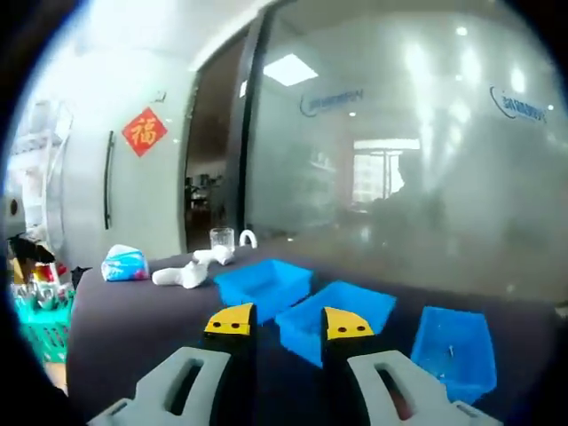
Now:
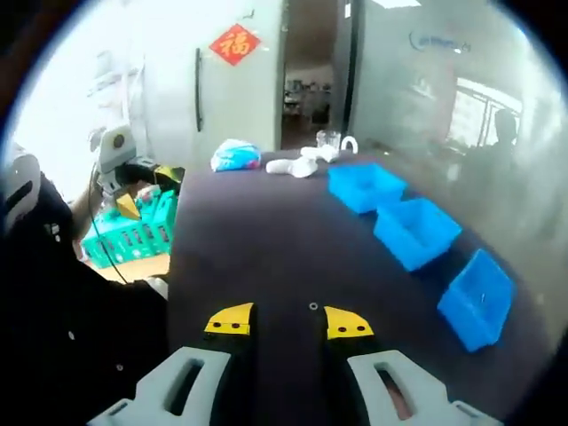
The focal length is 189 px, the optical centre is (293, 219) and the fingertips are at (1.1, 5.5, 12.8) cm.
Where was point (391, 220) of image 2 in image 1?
[297, 328]
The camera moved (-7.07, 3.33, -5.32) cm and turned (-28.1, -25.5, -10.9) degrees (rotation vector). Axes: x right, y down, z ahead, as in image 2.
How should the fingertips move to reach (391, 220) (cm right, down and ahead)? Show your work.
In image 1: (297, 328)
Lens distortion: too large to triangulate
Depth ≈ 27.2 cm
Right of the camera ≈ 15.7 cm
Down from the camera ≈ 0.2 cm
From the fingertips = (right, down, depth) - fingertips = (15.7, 0.2, 27.2) - (1.1, 5.5, 12.8) = (14.6, -5.3, 14.4) cm
If I closed now, would that point be between the fingertips? no
